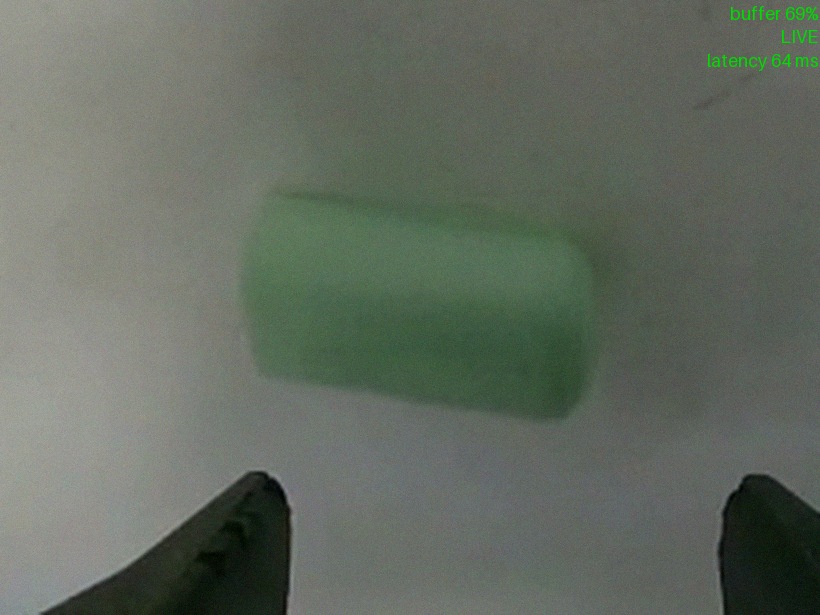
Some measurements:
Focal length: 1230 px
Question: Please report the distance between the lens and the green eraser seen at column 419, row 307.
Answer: 5.5 inches, roughly.

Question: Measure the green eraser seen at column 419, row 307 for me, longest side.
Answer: Approximately 1.6 inches.

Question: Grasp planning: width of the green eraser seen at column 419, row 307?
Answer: Looks like 0.9 inches.

